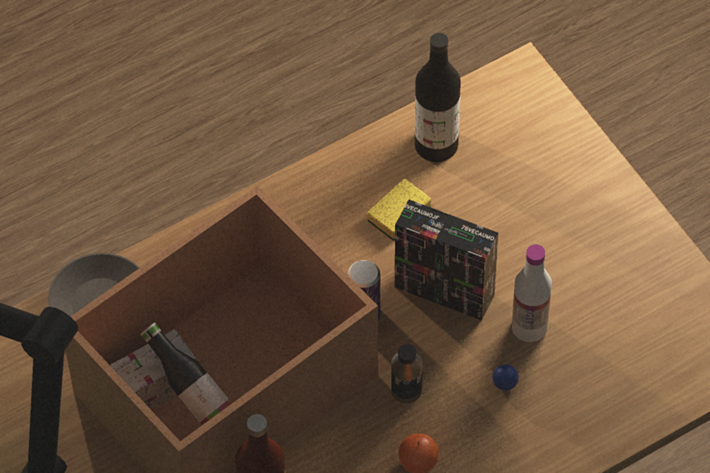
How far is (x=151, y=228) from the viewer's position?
5.732 m

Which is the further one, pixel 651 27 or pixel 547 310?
pixel 651 27

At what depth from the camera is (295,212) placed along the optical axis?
4824 mm

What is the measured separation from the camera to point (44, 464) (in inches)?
168.68

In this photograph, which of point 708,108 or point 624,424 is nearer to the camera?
point 624,424

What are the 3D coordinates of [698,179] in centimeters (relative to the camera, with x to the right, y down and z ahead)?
(70.2, -11.7, 578.4)

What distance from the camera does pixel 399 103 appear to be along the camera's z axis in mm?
5893

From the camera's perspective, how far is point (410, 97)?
5900 millimetres

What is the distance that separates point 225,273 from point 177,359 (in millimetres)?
224

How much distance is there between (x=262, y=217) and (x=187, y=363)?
0.278 meters

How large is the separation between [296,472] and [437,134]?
0.652 metres

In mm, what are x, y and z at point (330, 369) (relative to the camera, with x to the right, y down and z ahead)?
(-38, 211, 4507)

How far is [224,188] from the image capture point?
5.783 meters

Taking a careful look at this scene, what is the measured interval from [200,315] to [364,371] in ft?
1.007

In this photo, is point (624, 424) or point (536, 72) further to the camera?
point (536, 72)

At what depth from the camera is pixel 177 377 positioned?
4522 millimetres

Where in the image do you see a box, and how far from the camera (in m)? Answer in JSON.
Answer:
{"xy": [445, 259], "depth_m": 4.597}

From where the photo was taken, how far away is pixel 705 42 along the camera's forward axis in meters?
5.970
